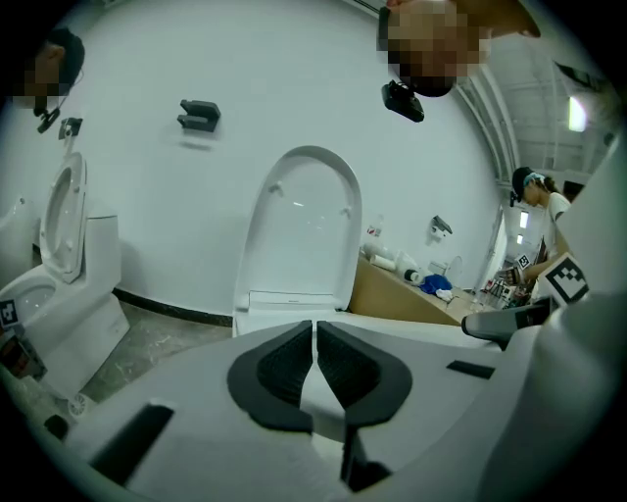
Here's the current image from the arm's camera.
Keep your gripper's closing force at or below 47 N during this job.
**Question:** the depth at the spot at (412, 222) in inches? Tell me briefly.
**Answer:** Looks like 37.8 in.

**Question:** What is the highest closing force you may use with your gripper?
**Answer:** 47 N

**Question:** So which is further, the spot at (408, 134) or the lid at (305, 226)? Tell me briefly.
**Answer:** The spot at (408, 134) is further away.

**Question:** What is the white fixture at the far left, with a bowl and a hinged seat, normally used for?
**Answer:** Going to the bathroom

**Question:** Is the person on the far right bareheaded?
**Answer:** No, that person is wearing a dark cap.

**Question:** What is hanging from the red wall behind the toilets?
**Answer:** The wall behind the toilets is white, not red, and a dark holder-like fixture is mounted on it.

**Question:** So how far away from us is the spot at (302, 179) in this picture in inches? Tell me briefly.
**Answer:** That's 17.3 in.

